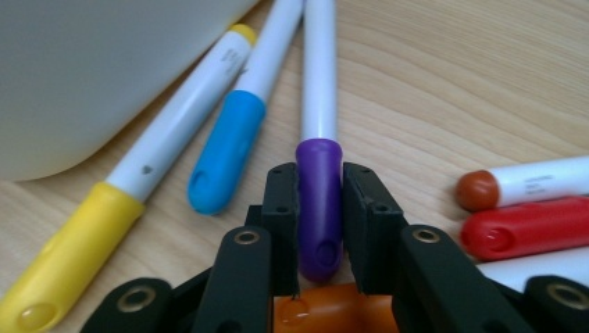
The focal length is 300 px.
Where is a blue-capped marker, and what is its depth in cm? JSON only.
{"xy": [216, 176], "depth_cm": 9.9}
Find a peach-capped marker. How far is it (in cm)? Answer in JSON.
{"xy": [502, 186], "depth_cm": 10.4}
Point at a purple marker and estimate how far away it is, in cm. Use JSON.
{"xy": [317, 149], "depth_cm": 9.2}
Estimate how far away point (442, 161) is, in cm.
12.5
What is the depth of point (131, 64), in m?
0.10
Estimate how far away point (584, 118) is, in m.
0.14
